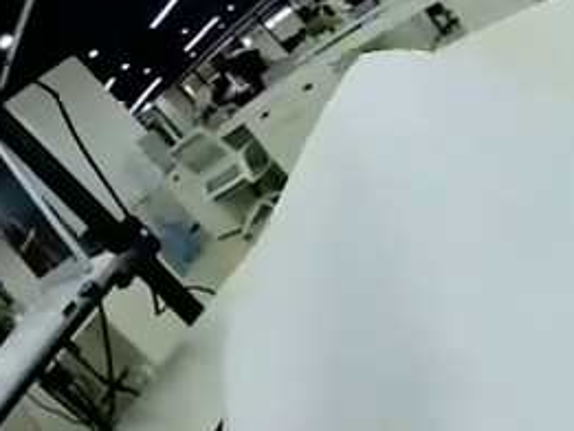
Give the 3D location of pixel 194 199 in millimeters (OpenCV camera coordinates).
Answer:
(-706, -137, 3566)

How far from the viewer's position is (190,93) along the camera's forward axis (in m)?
5.41

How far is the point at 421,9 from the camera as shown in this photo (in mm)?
2190

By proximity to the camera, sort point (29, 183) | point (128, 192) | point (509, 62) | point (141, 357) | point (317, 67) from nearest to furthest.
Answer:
point (29, 183), point (509, 62), point (141, 357), point (317, 67), point (128, 192)

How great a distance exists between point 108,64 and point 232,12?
164.9 cm

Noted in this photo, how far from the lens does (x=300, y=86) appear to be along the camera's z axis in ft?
8.78

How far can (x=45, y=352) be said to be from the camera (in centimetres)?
36.3

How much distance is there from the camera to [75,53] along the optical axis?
191.47 inches

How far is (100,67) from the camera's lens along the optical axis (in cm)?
514.0

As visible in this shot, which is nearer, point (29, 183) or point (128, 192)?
point (29, 183)

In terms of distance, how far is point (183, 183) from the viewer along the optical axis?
3.54 metres

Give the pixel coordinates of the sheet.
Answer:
[465, 379]

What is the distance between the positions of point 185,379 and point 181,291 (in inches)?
8.13

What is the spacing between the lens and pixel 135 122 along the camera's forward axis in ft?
15.24

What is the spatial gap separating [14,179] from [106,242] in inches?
7.30

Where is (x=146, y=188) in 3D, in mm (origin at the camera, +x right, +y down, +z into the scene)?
(-1339, -295, 4362)

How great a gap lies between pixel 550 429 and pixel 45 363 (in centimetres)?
39.1

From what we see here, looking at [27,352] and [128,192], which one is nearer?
[27,352]
